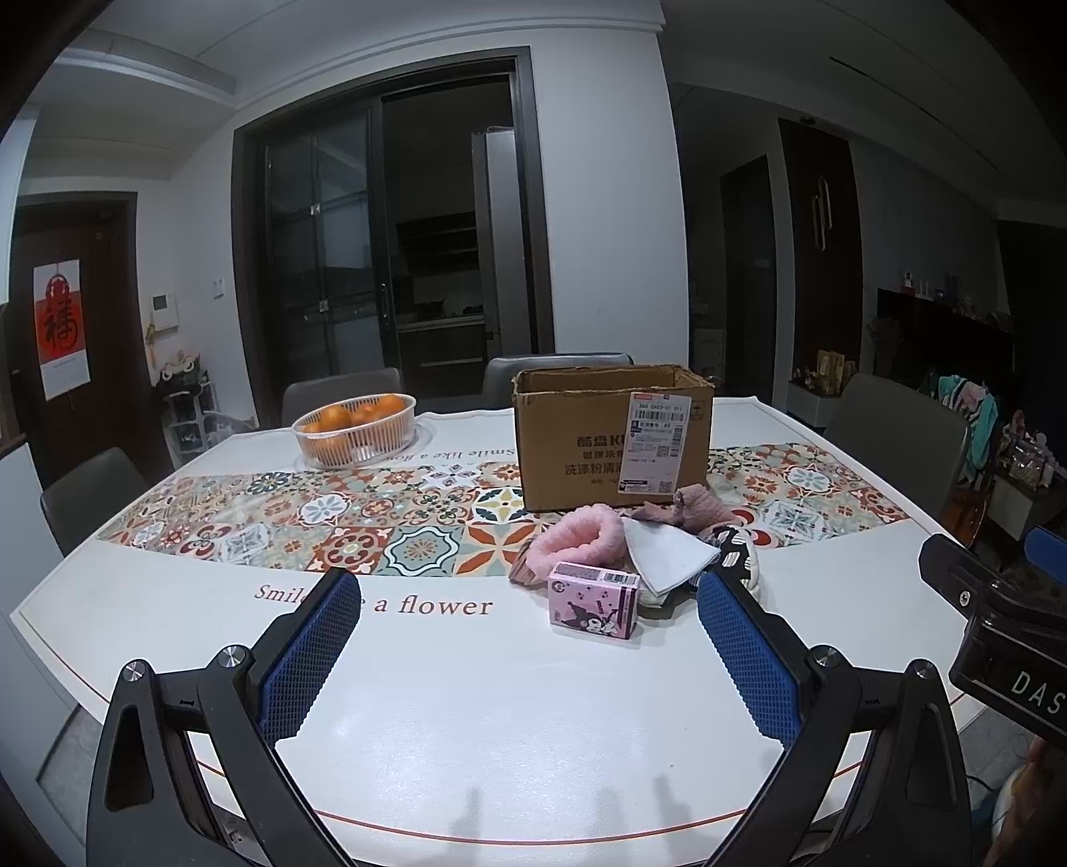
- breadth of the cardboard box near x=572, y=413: 22.5 centimeters.
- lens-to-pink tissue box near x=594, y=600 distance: 29.9 centimeters.
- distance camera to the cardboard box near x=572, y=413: 44.6 centimeters.
